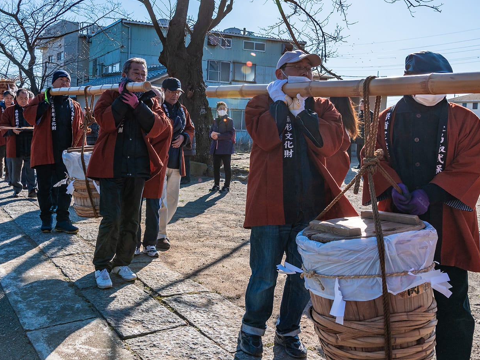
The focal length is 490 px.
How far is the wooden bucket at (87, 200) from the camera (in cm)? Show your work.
Endpoints: (86, 180), (86, 217)
Physical span ≈ 34.6 cm
Span in the image = 217 - 180 = 37 px
Distance from the camera = focal length · physical span / span in the image = 490 · 34.6 / 37 = 458.2 cm
